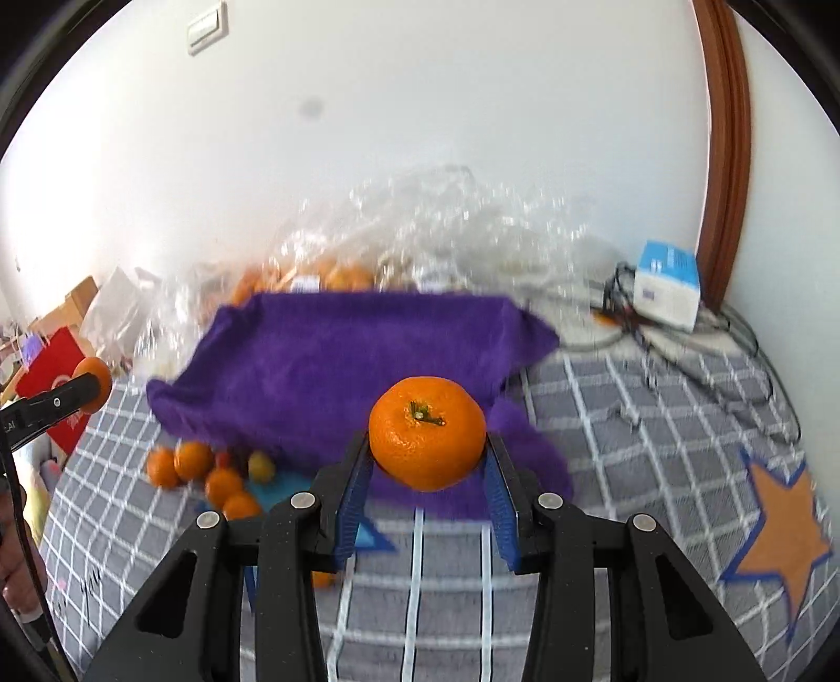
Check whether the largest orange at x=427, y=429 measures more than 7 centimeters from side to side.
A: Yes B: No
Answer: B
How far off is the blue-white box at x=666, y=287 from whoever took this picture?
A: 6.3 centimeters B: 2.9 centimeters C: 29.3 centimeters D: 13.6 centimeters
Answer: C
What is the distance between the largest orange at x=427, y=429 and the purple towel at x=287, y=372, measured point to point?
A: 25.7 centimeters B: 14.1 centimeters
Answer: A
